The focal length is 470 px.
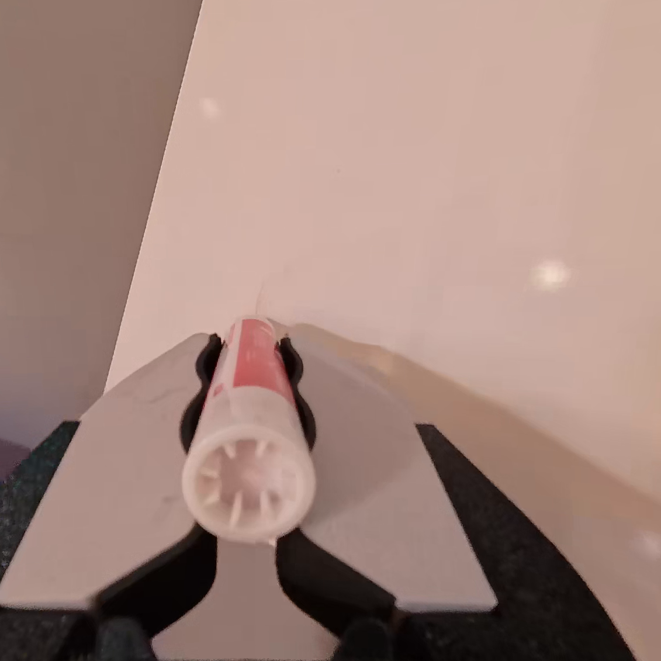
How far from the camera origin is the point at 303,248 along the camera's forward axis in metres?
0.177

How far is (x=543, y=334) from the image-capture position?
5.78 inches

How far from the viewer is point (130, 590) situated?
0.057 m

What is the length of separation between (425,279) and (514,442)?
0.056m

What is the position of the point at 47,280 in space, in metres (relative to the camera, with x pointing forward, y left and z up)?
(0.223, 0.146, 0.025)

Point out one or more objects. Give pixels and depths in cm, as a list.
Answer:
- red marker (247, 433): 6.0 cm

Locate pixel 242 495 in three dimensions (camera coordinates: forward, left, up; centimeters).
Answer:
(6.3, 1.3, -2.4)

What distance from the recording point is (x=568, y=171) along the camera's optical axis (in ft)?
0.504

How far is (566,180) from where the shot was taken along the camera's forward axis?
0.153 metres

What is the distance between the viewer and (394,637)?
0.062 metres

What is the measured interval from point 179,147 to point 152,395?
0.147 m

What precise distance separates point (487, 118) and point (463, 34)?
0.100 feet

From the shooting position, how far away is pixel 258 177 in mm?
189

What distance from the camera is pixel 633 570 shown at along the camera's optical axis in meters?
0.129
